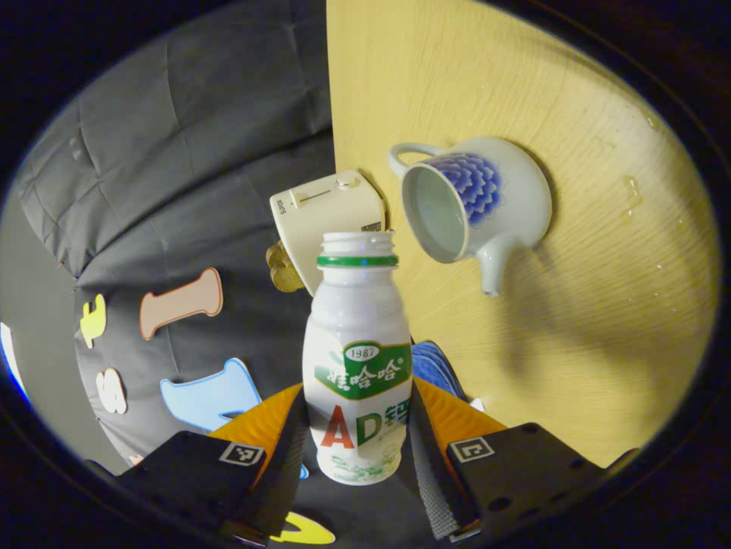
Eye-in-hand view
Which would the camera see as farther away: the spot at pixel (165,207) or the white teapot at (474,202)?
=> the spot at pixel (165,207)
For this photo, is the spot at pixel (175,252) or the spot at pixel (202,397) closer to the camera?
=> the spot at pixel (202,397)
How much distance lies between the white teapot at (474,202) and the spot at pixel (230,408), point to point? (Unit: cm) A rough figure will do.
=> roughly 72 centimetres
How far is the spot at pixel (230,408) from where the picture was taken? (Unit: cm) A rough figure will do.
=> roughly 49 centimetres
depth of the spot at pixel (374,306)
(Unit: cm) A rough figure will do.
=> roughly 11 centimetres
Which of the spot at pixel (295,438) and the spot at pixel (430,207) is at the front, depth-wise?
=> the spot at pixel (295,438)
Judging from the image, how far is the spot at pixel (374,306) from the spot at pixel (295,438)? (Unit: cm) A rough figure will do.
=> roughly 8 centimetres
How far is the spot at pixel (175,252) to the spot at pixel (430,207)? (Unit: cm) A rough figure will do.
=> roughly 85 centimetres
